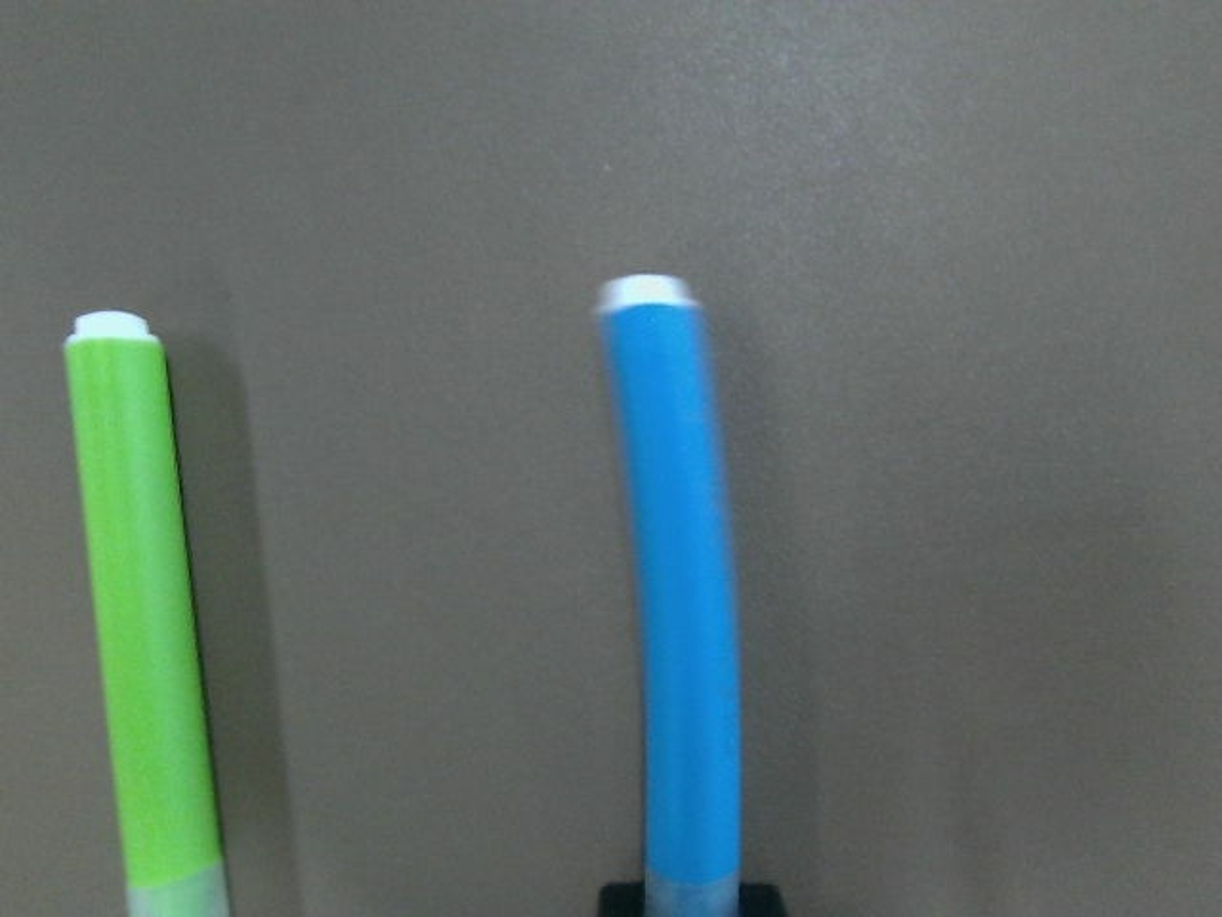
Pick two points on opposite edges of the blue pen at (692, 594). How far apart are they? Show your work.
Physical size ≈ 1.6 cm
Edges: (640, 599), (733, 591)
Size in pixels = √((733 − 640)² + (599 − 591)²) = 93 px
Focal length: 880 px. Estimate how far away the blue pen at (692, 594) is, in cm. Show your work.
Depth = focal length × physical size ÷ size in pixels = 880 × 1.6 ÷ 93 = 15.1 cm
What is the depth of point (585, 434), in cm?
15.9
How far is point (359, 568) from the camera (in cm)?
16.1
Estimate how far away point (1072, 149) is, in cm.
15.5
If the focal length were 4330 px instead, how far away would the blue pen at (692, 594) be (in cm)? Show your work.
Depth = focal length × physical size ÷ size in pixels = 4330 × 1.6 ÷ 93 = 74.5 cm
